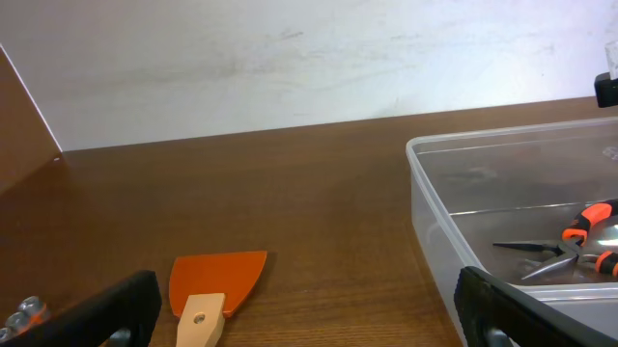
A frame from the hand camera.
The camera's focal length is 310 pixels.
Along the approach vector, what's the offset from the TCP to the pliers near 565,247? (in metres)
Around 0.154 metres

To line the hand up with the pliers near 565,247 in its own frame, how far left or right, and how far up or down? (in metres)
Right 0.233 metres, down 0.111 metres

